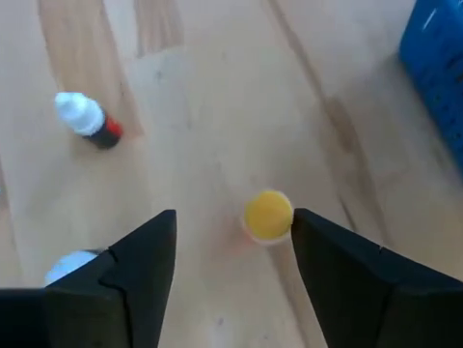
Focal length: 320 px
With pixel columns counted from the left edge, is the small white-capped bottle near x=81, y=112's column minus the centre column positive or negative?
negative
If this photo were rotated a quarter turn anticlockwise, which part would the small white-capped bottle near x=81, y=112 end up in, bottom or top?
bottom
